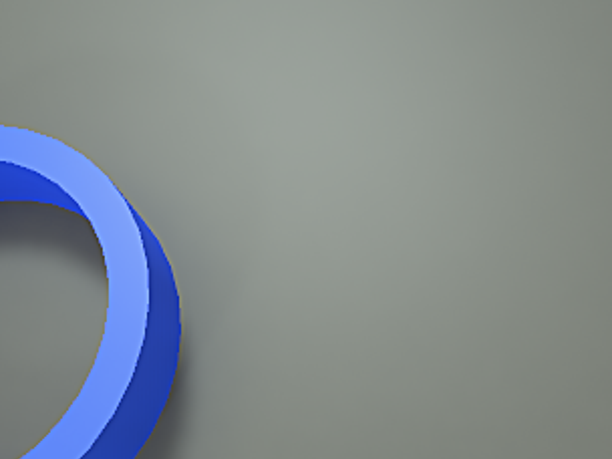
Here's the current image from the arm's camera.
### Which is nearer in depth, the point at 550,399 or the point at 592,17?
The point at 550,399

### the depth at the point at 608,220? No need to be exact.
Approximately 21 centimetres

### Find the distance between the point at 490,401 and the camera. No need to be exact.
Approximately 20 centimetres

